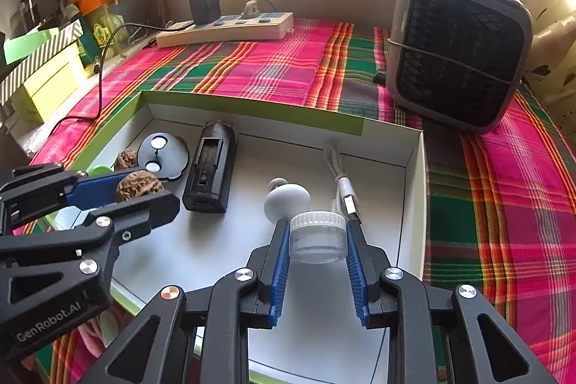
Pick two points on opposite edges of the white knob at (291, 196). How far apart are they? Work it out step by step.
Actual size ~ 2.4 cm
Opposite edges: (263, 204), (308, 192)
Size in the image = sqrt((308 - 263)**2 + (204 - 192)**2) = 47 px
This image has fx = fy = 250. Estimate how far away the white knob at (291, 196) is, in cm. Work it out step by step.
Depth = focal length * actual size / size in the image = 250 * 2.4 / 47 = 12.8 cm
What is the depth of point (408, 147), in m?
0.151
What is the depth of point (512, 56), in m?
0.124
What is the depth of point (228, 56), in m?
0.295
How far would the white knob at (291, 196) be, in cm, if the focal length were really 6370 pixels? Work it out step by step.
Depth = focal length * actual size / size in the image = 6370 * 2.4 / 47 = 325.3 cm
